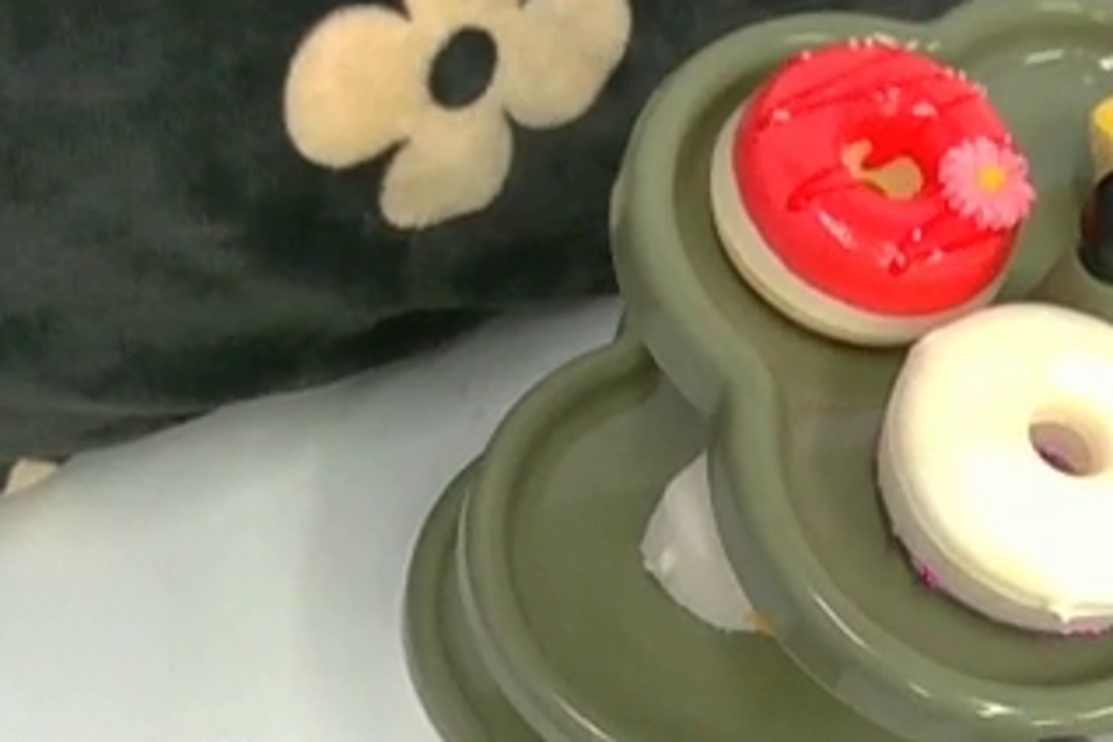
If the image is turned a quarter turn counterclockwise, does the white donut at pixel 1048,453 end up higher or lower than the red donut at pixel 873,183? Higher.
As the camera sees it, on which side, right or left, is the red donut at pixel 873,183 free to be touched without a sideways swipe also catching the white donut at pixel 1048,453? Left.
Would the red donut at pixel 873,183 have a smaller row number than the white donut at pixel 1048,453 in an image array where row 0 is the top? Yes.
